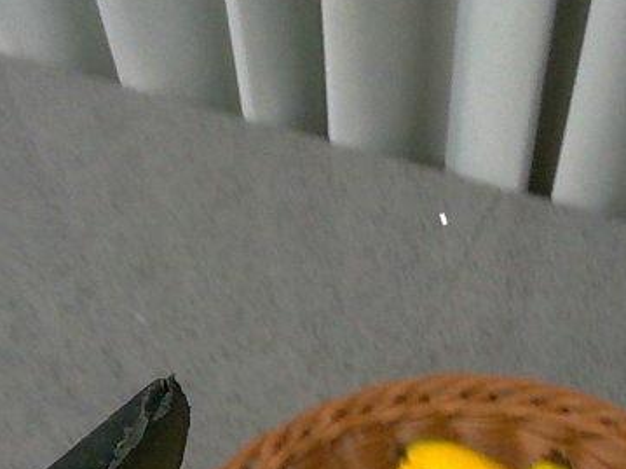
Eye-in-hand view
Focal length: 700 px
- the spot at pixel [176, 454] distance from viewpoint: 10 centimetres
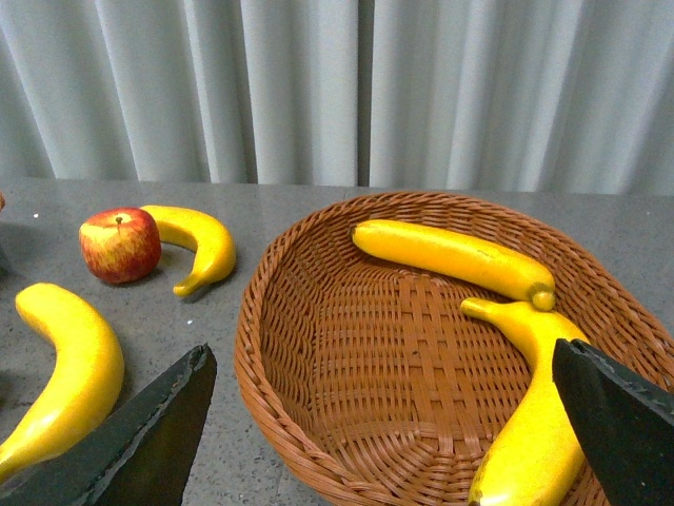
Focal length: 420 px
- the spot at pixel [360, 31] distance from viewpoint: 55 centimetres
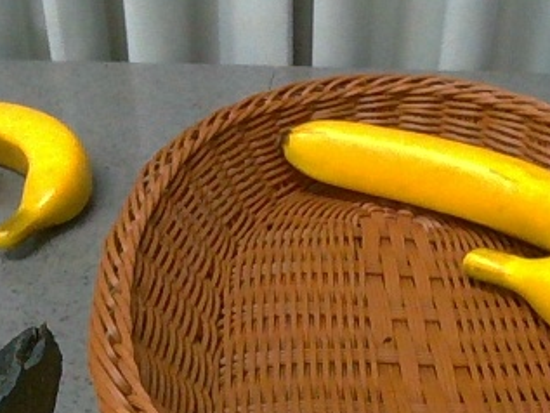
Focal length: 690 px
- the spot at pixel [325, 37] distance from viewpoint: 63 centimetres
